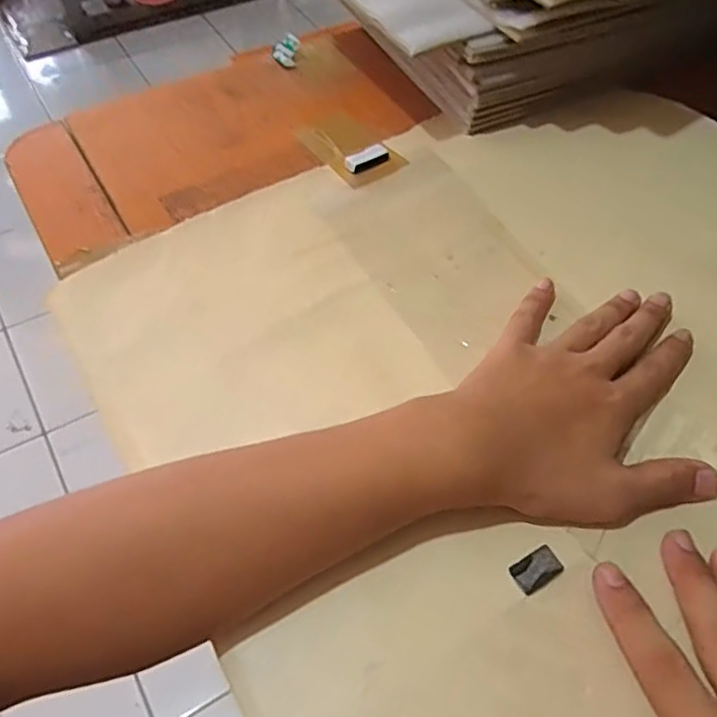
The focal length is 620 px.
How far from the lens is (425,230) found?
0.415 meters

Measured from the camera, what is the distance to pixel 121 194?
440mm

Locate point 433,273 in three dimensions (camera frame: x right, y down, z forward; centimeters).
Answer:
(4.7, -5.3, 39.3)

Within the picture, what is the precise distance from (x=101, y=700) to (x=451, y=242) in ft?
3.237

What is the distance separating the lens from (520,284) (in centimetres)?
38.6

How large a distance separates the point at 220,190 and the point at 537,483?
0.977 ft

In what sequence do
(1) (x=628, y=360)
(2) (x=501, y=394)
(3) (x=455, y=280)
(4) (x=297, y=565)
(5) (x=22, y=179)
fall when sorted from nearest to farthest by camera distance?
(4) (x=297, y=565) < (2) (x=501, y=394) < (1) (x=628, y=360) < (3) (x=455, y=280) < (5) (x=22, y=179)

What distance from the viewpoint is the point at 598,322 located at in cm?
35.0

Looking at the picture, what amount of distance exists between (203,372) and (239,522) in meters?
0.125

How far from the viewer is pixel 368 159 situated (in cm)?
44.9

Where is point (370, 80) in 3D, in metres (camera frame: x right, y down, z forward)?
(0.010, -0.233, 0.527)

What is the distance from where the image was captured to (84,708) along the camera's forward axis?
99.1cm

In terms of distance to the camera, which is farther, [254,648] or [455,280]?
[455,280]

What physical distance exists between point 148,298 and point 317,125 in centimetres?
20.9

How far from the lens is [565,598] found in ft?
0.889

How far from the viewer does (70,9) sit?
7.600ft

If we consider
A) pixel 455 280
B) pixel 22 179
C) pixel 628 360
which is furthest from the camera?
pixel 22 179

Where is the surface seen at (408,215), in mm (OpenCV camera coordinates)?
(34, -97, 423)

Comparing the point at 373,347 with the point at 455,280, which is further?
the point at 455,280

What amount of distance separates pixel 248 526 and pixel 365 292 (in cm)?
17.8

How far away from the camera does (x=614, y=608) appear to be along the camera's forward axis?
256 mm

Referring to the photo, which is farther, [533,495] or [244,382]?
[244,382]

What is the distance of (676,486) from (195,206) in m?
0.340
